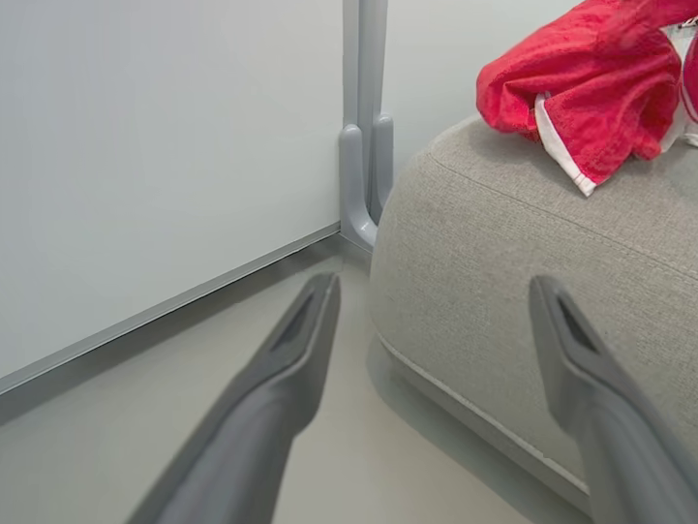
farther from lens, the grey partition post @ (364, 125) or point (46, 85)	the grey partition post @ (364, 125)
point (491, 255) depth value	36.9 cm
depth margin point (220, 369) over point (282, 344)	54.7 cm
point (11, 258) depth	48.4 cm
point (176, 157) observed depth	55.0 cm
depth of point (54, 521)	48.3 cm
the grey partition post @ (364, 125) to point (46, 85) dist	40.7 cm
